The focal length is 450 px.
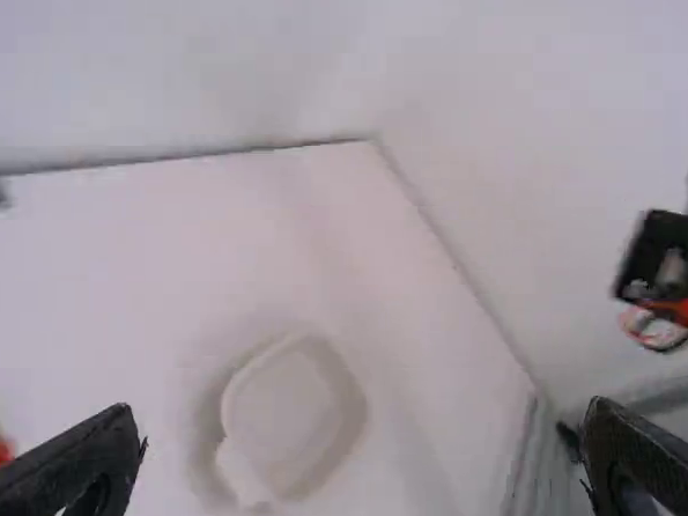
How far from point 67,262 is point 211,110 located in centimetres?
24.6

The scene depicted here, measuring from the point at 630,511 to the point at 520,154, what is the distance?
2.989ft

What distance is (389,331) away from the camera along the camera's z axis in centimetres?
71.0

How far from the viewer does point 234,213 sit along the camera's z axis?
23.69 inches

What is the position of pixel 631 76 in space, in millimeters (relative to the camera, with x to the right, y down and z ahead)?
(510, -321, 778)

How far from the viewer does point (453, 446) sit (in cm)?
67.6

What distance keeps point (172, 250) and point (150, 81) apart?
17.4cm

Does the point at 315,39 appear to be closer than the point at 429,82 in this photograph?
Yes

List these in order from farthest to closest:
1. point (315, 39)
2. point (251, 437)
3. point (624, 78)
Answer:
point (624, 78), point (315, 39), point (251, 437)

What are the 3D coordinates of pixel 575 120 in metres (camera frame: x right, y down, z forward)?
(0.438, -0.259, 0.837)

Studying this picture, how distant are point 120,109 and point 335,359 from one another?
1.157ft

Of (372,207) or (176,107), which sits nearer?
(176,107)

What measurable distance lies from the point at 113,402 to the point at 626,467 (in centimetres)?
39.5

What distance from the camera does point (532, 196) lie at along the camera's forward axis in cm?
90.5

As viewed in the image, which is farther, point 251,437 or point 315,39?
point 315,39

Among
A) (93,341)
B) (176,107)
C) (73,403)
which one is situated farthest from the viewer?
(176,107)

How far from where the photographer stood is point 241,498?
1.316 ft

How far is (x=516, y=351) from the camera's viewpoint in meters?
1.00

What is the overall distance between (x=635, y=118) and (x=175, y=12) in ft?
2.57

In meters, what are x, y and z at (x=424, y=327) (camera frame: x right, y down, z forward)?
(0.143, 0.124, 0.793)

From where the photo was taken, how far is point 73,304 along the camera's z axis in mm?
397

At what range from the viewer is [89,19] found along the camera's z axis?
0.34 meters

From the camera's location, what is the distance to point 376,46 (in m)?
0.68
